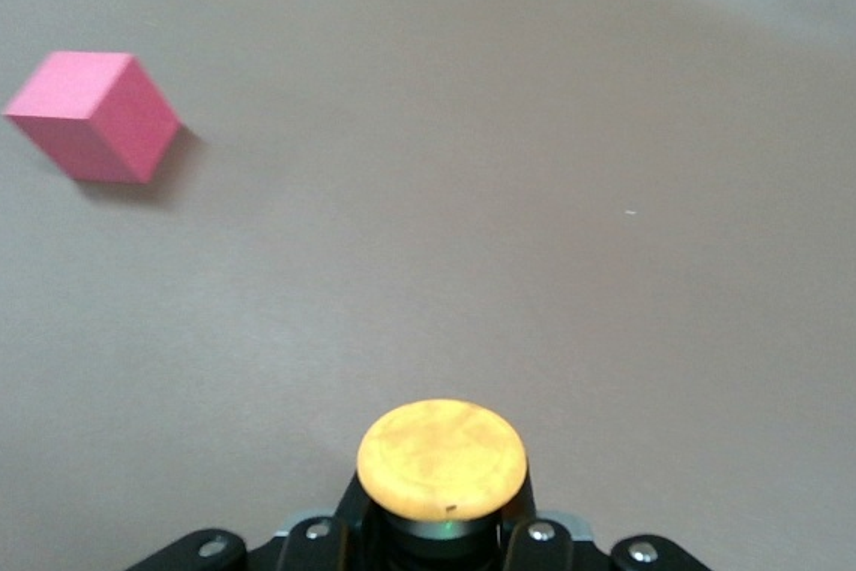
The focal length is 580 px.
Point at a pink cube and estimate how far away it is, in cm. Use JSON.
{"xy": [90, 110], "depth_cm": 34.0}
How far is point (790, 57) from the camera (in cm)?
38.8
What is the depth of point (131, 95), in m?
0.367
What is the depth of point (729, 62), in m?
0.391
